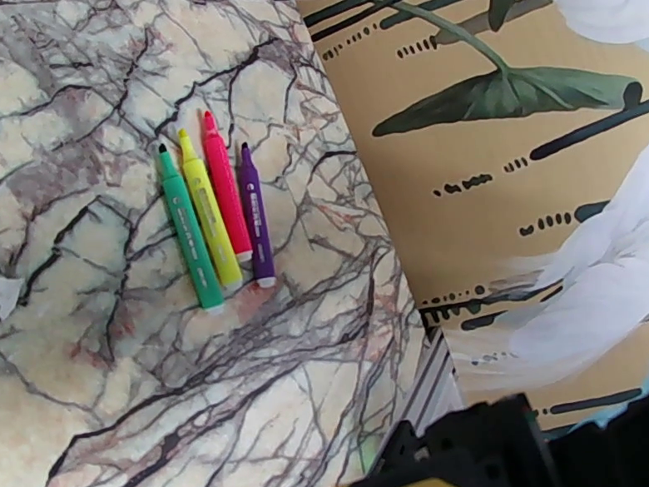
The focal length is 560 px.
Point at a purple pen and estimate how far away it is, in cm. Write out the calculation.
Position in the image: (246, 172)
Opposite edges: (242, 144), (266, 286)
Apparent size = sqrt((266 - 242)^2 + (286 - 144)^2) = 144 px
Actual size: about 12.1 cm
Distance = focal length * actual size / apparent size = 560 * 12.1 / 144 = 47.1 cm
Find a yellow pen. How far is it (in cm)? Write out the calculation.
Position in the image: (195, 172)
Opposite edges: (179, 130), (233, 286)
Apparent size = sqrt((233 - 179)^2 + (286 - 130)^2) = 165 px
Actual size: about 12.1 cm
Distance = focal length * actual size / apparent size = 560 * 12.1 / 165 = 41.1 cm
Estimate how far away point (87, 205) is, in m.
0.309
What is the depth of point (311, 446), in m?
0.445
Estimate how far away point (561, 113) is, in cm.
63.8
